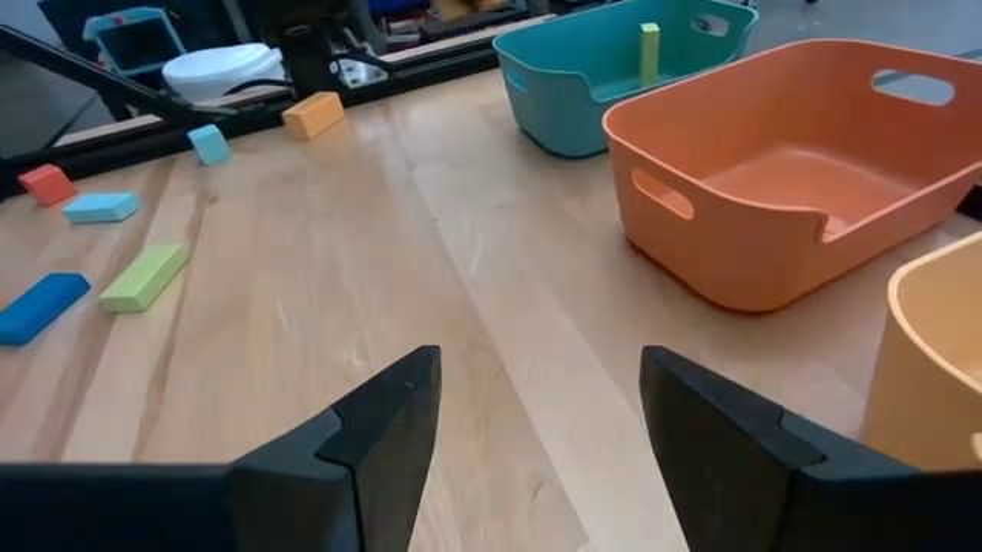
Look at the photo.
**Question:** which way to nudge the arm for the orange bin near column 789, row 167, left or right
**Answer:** Hmm, right.

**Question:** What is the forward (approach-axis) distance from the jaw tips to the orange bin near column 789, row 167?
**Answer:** 27.4 centimetres more.

